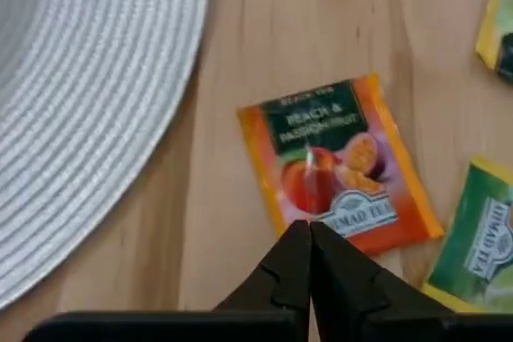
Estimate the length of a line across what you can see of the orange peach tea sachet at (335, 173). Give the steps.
True span ≈ 6.4 cm
Edge pixels: (265, 198), (405, 150)
Apparent span = √((405 − 265)² + (198 − 150)²) = 148 px
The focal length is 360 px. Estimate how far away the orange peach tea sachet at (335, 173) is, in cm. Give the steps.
Depth = focal length × true span / apparent span = 360 × 6.4 / 148 = 15.6 cm
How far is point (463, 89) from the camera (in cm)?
16.7
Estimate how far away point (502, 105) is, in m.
0.166
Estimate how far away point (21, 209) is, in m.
0.138
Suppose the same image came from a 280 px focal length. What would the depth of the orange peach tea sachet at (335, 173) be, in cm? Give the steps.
Depth = focal length × true span / apparent span = 280 × 6.4 / 148 = 12.1 cm
